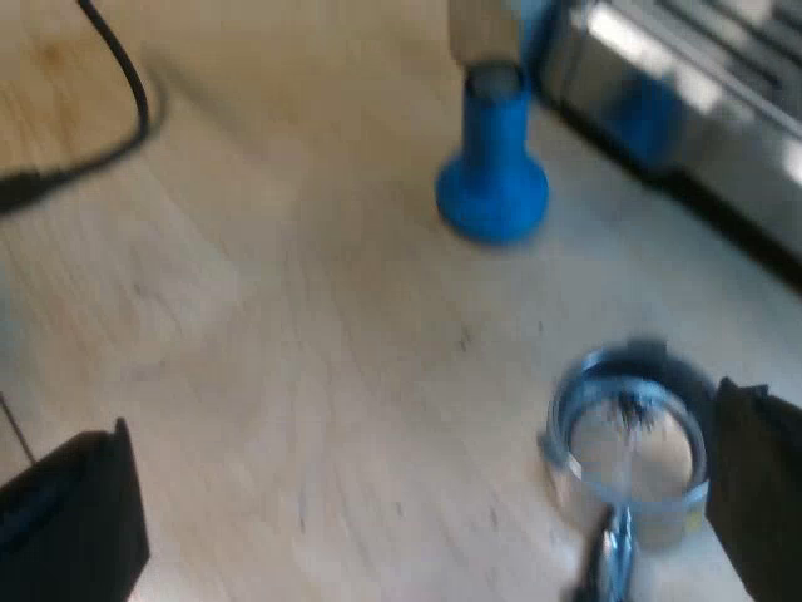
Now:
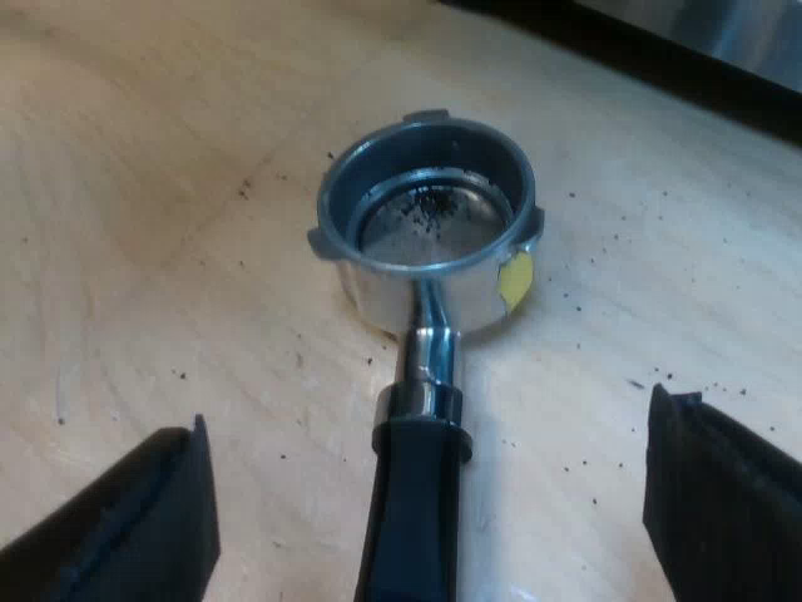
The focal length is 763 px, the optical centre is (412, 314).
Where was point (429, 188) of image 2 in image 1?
[632, 397]
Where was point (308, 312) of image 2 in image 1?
[507, 475]
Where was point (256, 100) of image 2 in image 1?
[487, 252]
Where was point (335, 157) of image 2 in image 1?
[548, 326]
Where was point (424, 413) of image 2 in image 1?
out of view
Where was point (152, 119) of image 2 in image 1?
[398, 250]
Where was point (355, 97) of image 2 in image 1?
[573, 268]
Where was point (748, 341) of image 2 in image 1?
out of view
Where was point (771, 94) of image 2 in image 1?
out of view
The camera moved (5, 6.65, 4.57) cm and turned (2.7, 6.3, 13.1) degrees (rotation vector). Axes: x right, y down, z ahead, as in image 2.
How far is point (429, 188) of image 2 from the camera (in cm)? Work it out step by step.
Match in image 1: (632, 397)
Lens distortion: small
With the camera's turn undone = (632, 397) rotated by (-2.7, -6.3, -13.1) degrees = (562, 389)
Disparity in y = 389 − 188 = 201 px
Pixels from centre = 389 − 314 = 75 px
Depth = (focal length × move down − pixels from centre × move ahead) ÷ disparity = (763 × 6.65 − 75 × 4.57) ÷ 201 = (5073.95 − 342.75) ÷ 201 = 4731.2 ÷ 201 = 23.5 cm
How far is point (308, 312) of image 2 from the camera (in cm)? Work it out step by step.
Match in image 1: (507, 475)
Lens distortion: small
With the camera's turn undone = (507, 475) rotated by (-2.7, -6.3, -13.1) degrees = (462, 495)
Disparity in y = 495 − 312 = 183 px
Pixels from centre = 495 − 314 = 181 px
Depth = (focal length × move down − pixels from centre × move ahead) ÷ disparity = (763 × 6.65 − 181 × 4.57) ÷ 183 = (5073.95 − 827.17) ÷ 183 = 4246.78 ÷ 183 = 23.2 cm
